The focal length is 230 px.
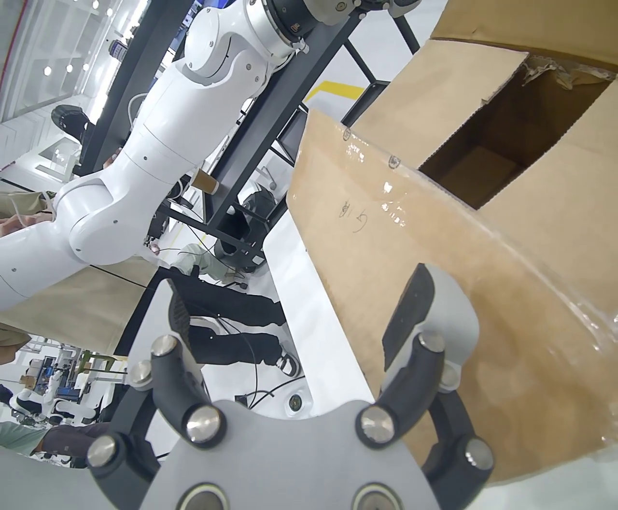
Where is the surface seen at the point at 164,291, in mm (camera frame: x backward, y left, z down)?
(-105, 59, 14)

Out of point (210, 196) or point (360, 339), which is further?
point (210, 196)

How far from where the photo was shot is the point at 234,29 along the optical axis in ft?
0.84

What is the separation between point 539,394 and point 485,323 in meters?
0.04

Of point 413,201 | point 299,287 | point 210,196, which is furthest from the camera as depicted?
point 210,196

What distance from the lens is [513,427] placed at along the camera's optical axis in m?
0.10

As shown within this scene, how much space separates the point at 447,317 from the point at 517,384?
0.238 feet

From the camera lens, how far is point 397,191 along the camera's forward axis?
177 millimetres

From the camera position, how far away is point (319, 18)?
236 mm

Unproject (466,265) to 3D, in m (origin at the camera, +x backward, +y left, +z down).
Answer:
(-0.133, -0.099, 0.003)

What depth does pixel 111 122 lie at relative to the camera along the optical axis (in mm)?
516

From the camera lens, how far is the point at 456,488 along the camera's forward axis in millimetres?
61

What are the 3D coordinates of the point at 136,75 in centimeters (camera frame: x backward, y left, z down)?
(-50.1, 36.3, -42.7)

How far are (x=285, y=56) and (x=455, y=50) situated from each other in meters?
0.19

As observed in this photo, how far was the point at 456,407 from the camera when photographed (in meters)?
0.07

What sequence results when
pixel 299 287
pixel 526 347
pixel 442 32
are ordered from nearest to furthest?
pixel 526 347 → pixel 442 32 → pixel 299 287

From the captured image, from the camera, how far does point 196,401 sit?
6.7 centimetres

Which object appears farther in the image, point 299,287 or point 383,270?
point 299,287

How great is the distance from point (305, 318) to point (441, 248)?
1.105 ft

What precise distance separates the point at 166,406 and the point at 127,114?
2.658 feet

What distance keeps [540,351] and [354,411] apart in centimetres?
10.2

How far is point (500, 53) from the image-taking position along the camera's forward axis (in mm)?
163

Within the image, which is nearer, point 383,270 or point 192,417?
point 192,417
